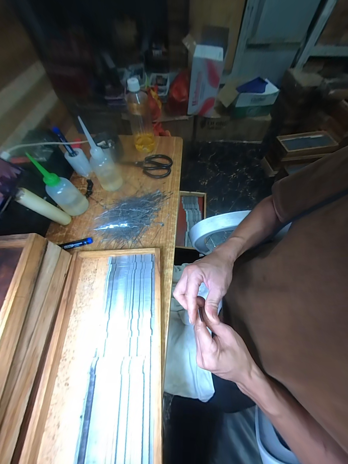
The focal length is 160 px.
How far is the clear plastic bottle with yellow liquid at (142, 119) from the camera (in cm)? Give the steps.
Endpoints: (133, 76), (146, 153)
Physical span ~ 23.9 cm
Apparent span = sqrt((146 - 133)**2 + (153 - 76)**2) = 78 px
Depth = focal length * physical span / apparent span = 160 * 23.9 / 78 = 49.0 cm
